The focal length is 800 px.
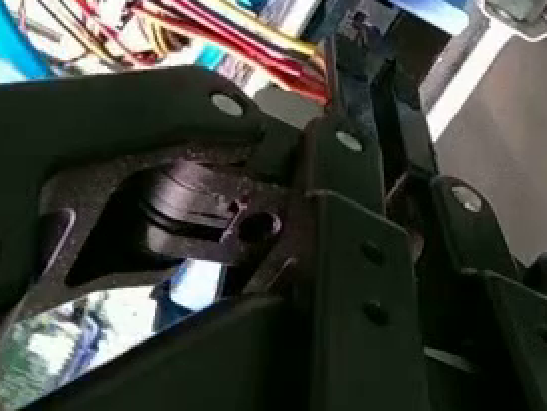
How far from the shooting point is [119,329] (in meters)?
0.395

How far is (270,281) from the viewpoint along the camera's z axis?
0.104 metres

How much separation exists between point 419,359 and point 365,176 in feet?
0.124

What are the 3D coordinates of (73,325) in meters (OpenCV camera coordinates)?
(-0.096, 0.057, 0.394)

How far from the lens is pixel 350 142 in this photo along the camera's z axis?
0.119m

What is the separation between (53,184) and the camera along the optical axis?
8.6cm

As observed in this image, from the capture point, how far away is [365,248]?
0.094 metres

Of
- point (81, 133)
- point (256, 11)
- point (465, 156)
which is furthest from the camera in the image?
point (465, 156)

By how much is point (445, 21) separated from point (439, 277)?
69mm

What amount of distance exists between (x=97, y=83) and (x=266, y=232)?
0.107 ft

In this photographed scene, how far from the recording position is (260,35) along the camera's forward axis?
6.19 inches

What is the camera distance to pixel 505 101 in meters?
0.292

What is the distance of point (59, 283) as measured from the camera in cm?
9.9

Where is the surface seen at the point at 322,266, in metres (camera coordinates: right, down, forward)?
(0.005, 0.007, 0.087)

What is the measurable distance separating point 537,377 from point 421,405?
0.018 m

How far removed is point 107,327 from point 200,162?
30.3 cm

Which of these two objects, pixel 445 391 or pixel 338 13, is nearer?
pixel 445 391

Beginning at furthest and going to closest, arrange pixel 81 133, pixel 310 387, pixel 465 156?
pixel 465 156 → pixel 81 133 → pixel 310 387

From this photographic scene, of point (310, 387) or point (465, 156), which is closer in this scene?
point (310, 387)

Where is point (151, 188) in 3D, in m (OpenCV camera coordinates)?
(-0.016, -0.002, 0.107)

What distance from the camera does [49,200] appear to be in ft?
0.284
